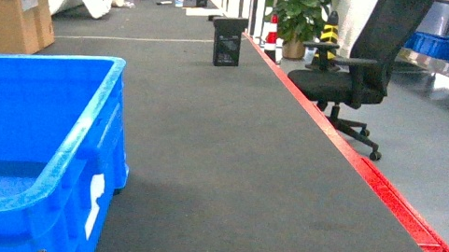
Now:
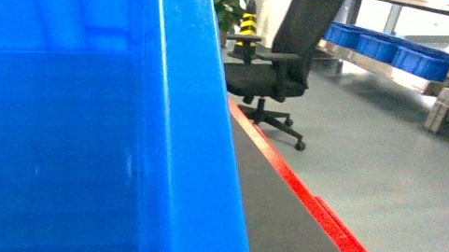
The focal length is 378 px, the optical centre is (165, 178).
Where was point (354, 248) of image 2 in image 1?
[391, 195]
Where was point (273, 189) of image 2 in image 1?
[318, 148]
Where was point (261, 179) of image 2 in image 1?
[308, 140]
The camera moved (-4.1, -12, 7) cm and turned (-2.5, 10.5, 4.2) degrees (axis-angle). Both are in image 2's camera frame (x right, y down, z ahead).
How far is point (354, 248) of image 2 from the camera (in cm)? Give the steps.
Same point in image 1: (391, 195)
Lens distortion: small
Corrected for the turn = (391, 195) rotated by (2.5, -10.5, -4.2) degrees = (305, 165)
Parallax in y = 165 - 248 = -83 px
Pixels from centre = 165 - 178 = -13 px
Depth = (focal length · move down - pixels from centre · move ahead) / parallax = (378 · (-12) - (-13) · 7) / (-83) = (-4536 - (-91)) / (-83) = -4445 / (-83) = 53.6 cm
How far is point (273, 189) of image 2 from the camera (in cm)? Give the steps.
Same point in image 1: (318, 148)
Lens distortion: small
Corrected for the turn = (318, 148) rotated by (2.5, -10.5, -4.2) degrees = (240, 125)
Parallax in y = 125 - 189 = -64 px
Pixels from centre = 125 - 178 = -53 px
Depth = (focal length · move down - pixels from centre · move ahead) / parallax = (378 · (-12) - (-53) · 7) / (-64) = (-4536 - (-371)) / (-64) = -4165 / (-64) = 65.1 cm
